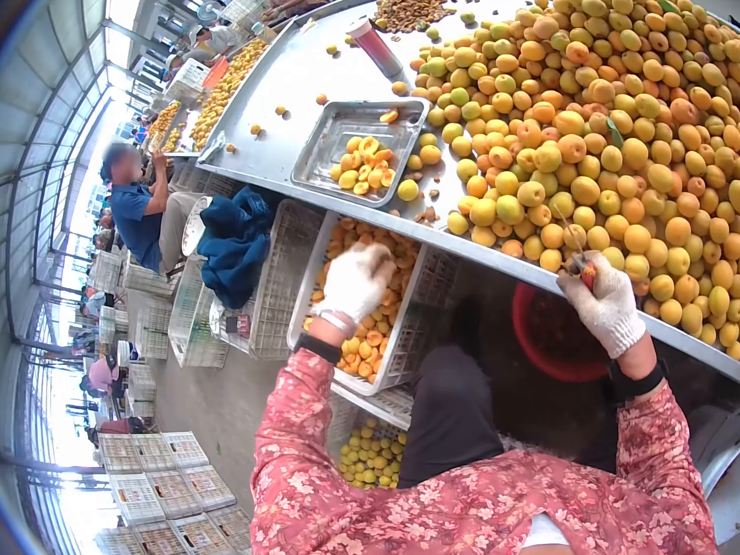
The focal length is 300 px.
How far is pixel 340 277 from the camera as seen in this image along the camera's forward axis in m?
0.410

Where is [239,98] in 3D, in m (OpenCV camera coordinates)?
(-0.716, -0.929, 1.249)

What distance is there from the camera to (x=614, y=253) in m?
0.303

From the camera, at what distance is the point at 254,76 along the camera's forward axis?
122.6cm

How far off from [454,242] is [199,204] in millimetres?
1332

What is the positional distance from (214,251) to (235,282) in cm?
13.8

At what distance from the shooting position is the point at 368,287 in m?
0.398

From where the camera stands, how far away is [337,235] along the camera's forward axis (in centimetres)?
87.8

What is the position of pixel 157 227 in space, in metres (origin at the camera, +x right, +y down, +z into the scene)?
(-1.202, -0.276, 1.344)

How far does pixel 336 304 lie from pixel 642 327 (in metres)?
0.386

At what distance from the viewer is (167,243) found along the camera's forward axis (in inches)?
54.04

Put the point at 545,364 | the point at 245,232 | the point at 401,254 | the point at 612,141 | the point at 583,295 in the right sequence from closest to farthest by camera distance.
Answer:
1. the point at 583,295
2. the point at 612,141
3. the point at 545,364
4. the point at 401,254
5. the point at 245,232

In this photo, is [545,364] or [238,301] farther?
[238,301]

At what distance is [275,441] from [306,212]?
785 mm

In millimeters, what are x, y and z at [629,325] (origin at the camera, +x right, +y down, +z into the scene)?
(277, 52, 227)

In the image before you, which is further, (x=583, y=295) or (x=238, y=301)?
(x=238, y=301)

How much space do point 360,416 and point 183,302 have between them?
1220 millimetres

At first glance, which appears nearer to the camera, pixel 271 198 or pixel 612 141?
pixel 612 141

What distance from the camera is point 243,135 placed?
1083 millimetres

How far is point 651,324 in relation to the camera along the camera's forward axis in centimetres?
25.8

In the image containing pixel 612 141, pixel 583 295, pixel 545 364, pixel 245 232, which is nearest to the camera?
pixel 583 295

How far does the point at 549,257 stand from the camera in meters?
0.373

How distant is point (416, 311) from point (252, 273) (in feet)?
1.583
